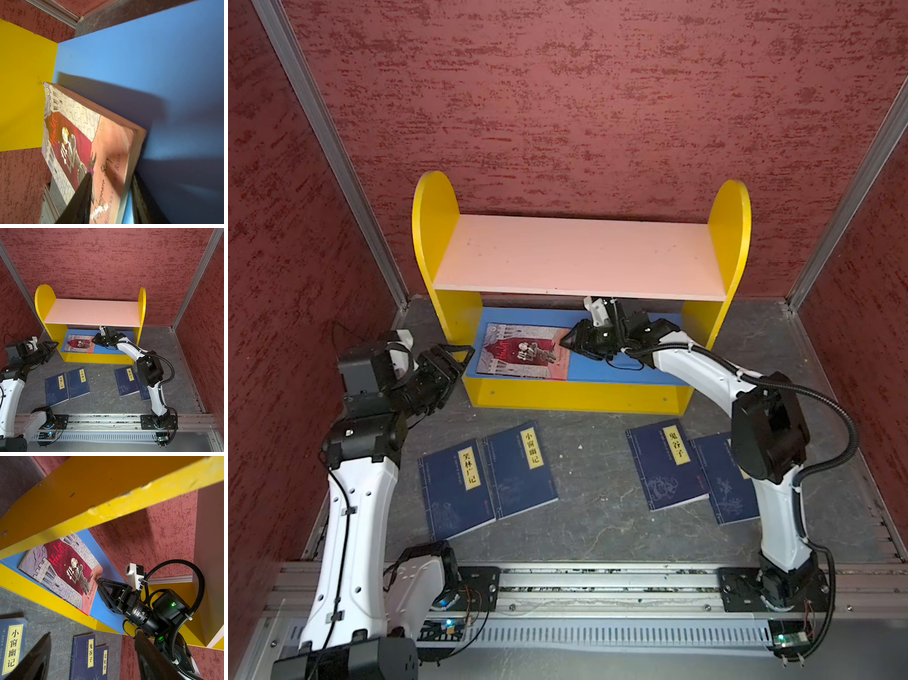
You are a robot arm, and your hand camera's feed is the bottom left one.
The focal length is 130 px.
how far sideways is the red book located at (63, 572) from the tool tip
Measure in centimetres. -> left by 5.8
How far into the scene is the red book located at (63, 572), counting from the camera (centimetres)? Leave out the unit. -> 25.6
